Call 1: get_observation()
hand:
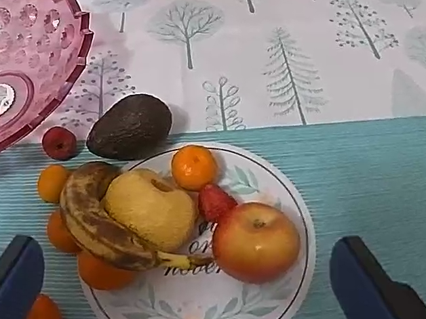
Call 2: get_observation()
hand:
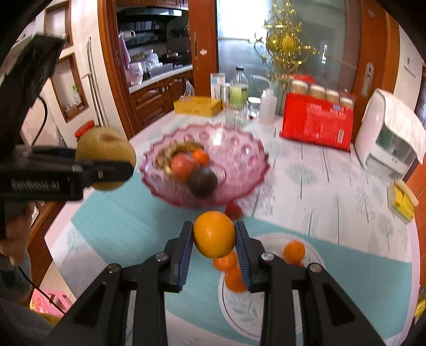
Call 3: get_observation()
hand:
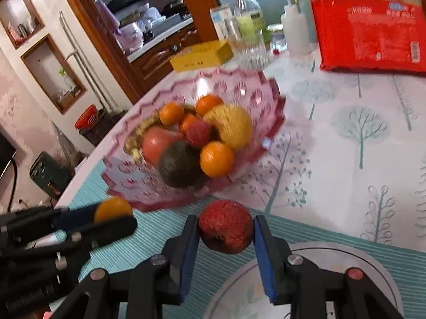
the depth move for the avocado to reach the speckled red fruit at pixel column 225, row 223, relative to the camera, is closer
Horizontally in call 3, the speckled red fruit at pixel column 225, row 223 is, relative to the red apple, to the right.
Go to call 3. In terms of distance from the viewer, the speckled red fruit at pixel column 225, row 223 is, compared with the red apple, closer.
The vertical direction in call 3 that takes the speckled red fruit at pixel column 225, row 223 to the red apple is up.
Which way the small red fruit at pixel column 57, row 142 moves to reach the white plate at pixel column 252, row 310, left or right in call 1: right.
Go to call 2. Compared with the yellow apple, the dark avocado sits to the right in the photo.
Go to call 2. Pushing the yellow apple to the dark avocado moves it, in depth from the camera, farther
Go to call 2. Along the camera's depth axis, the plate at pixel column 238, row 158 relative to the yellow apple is farther.
